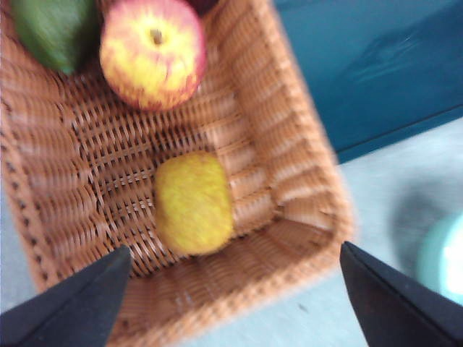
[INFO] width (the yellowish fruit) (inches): 2.0
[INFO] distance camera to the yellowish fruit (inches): 8.3
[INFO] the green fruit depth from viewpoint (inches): 8.4
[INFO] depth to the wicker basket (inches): 9.9
